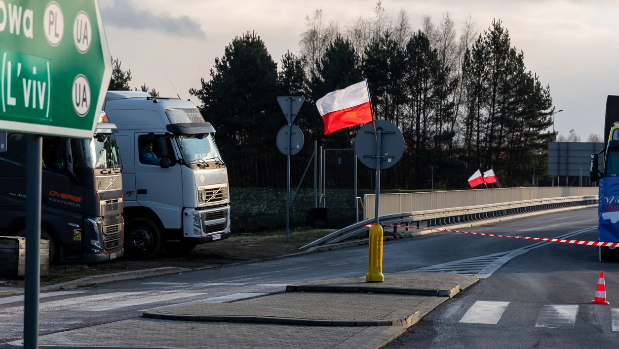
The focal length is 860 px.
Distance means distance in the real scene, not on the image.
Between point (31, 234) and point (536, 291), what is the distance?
12.0 m

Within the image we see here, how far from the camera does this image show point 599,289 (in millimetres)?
12651

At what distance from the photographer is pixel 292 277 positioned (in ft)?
54.4

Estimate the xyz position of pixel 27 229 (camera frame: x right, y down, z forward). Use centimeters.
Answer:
(-104, 20, 325)

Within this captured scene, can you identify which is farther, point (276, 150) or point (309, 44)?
point (309, 44)

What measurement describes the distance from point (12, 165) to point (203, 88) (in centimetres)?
4529

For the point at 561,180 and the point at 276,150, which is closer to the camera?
the point at 276,150

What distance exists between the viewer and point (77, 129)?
3474 mm

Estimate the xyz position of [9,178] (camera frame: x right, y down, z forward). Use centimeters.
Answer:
(-630, 7, 1861)

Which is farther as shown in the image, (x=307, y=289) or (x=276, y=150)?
(x=276, y=150)

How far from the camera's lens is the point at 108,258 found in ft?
61.0

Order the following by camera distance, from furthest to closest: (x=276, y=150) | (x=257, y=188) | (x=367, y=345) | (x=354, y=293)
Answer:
(x=276, y=150)
(x=257, y=188)
(x=354, y=293)
(x=367, y=345)

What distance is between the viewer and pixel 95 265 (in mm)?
19222

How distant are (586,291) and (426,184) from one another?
4563 centimetres

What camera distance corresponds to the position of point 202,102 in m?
63.4

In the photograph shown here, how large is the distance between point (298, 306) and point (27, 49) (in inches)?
347

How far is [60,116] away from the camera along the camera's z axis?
3374 millimetres

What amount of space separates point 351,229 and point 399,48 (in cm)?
3879

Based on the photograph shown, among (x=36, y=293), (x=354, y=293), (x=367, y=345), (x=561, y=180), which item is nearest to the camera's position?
(x=36, y=293)

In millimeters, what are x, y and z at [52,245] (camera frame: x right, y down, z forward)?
(-5358, 1485, 18452)

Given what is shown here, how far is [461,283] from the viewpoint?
47.1 ft

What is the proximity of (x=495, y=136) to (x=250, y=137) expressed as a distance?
19937 mm

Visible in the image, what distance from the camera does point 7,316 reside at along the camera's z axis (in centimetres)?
1193
